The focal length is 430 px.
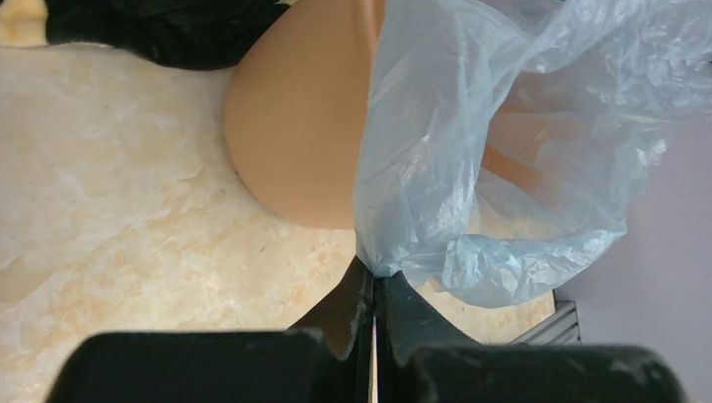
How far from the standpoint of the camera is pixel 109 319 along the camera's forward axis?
1.106 ft

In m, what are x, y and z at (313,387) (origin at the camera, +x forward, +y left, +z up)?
(0.034, 0.003, -0.015)

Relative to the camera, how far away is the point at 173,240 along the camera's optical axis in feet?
1.23

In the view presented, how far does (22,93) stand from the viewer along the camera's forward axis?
31.9cm

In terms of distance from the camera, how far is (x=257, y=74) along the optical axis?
1.123 ft

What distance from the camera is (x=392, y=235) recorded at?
12.4 centimetres

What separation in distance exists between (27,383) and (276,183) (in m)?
0.22

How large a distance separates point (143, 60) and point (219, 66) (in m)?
0.07

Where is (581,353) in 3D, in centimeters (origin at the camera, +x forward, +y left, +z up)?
(3.2, -1.7, -1.2)

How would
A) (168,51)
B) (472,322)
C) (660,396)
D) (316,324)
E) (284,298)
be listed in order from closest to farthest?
(660,396) → (316,324) → (168,51) → (284,298) → (472,322)

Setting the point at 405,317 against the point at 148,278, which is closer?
the point at 405,317

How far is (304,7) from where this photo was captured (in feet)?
0.95

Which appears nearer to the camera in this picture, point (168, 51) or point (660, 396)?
point (660, 396)

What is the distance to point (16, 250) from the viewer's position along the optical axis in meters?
0.31

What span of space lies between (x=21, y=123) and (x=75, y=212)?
72 millimetres

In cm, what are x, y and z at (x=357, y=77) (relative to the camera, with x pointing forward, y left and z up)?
(23.4, -0.1, 6.8)

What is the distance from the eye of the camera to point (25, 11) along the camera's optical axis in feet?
1.01

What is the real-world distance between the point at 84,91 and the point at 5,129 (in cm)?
6.0

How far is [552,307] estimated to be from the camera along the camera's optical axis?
0.80 meters

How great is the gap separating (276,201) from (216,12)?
175 millimetres

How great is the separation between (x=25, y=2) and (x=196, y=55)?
0.402 feet

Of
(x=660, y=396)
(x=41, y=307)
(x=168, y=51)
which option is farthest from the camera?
(x=168, y=51)

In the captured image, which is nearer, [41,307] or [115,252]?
[41,307]
